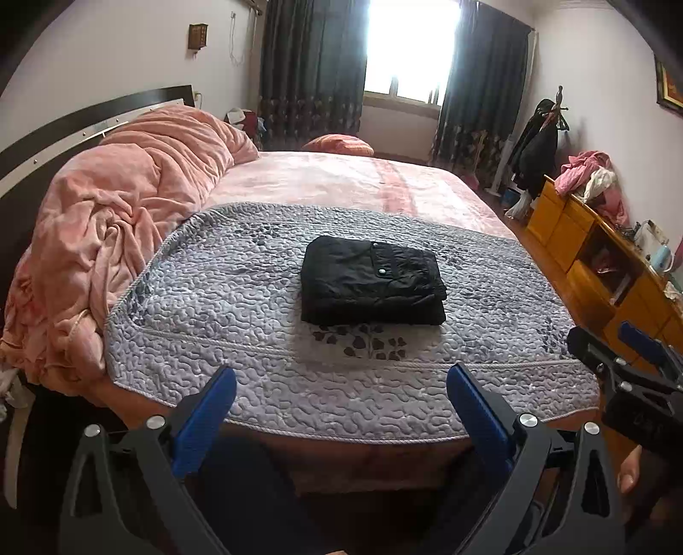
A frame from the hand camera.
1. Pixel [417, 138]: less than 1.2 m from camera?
No
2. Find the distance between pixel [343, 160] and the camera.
1.53 m
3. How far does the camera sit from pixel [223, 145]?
1.08 m
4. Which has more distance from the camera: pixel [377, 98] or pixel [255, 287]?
Pixel [377, 98]
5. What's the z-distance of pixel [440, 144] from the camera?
2.91 m
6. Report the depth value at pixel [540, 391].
0.47 m
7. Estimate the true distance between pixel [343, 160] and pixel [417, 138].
2.12 m
